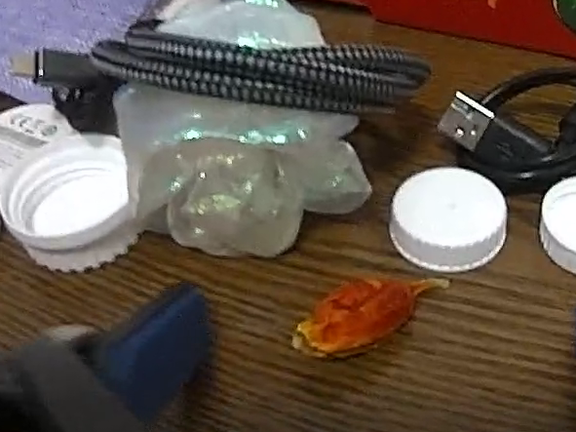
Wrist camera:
Suppose I mirror this picture across its horizontal axis. Would the white cap at (450, 213) then appear on the left or right? Return JSON. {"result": "right"}
Were the white cap at (450, 213) exchanged with an item placed at the very middle of the picture, in which direction, left or right, would the item be carried? Return JSON. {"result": "right"}
